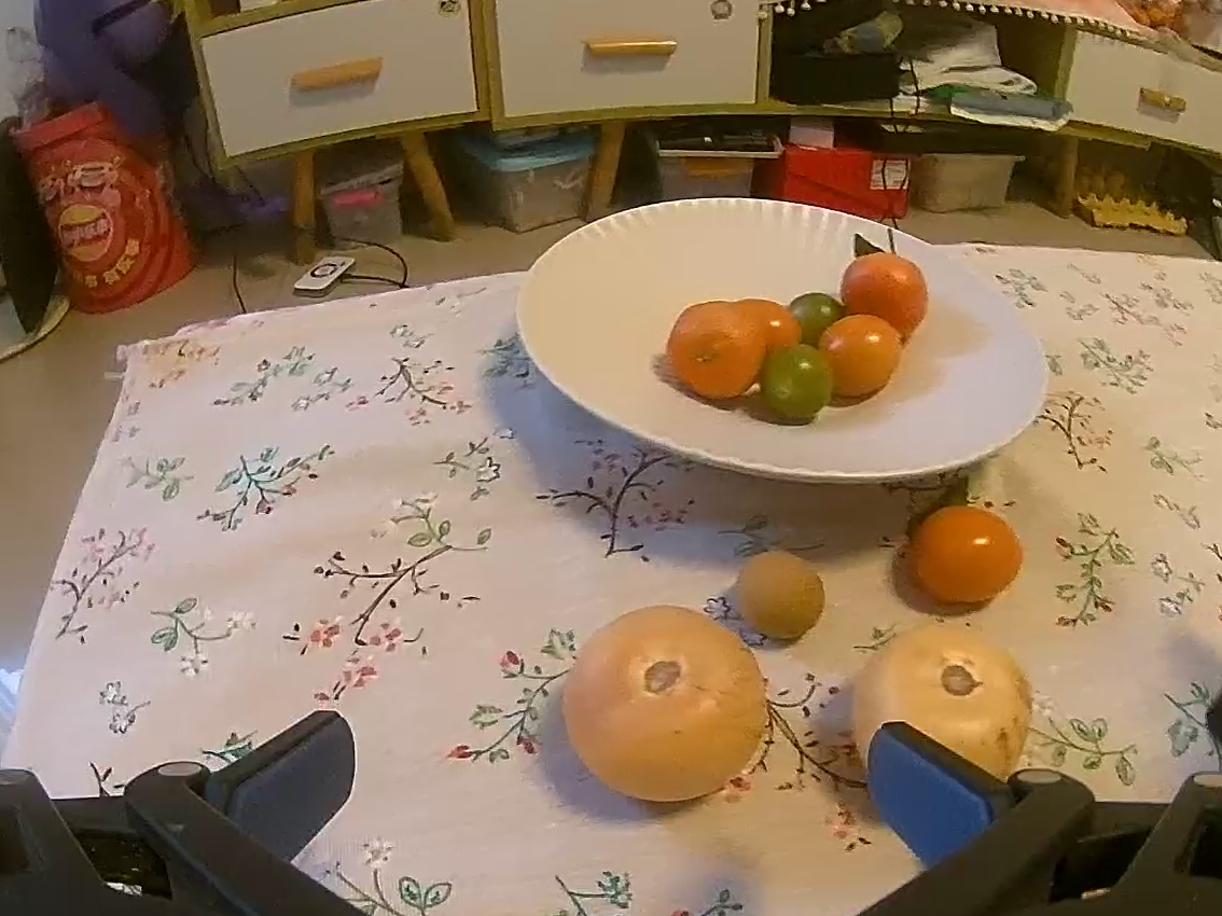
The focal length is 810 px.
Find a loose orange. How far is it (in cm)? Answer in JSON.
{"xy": [962, 553], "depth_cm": 24.2}
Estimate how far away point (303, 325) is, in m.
0.379
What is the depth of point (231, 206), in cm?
106.5
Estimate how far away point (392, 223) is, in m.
1.126
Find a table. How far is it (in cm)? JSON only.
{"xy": [259, 491], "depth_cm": 28.8}
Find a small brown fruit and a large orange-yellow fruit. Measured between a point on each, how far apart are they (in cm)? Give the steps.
Small brown fruit: pixel (781, 594), depth ≈ 23.5 cm
Large orange-yellow fruit: pixel (665, 702), depth ≈ 18.6 cm
Difference in the image plane ≈ 4.4 cm
Depth difference = 23.5 - 18.6 = 4.9 cm
Straight-line distance = √(difference in the image plane² + depth difference²) = √(4.4² + 4.9²) = 6.6 cm
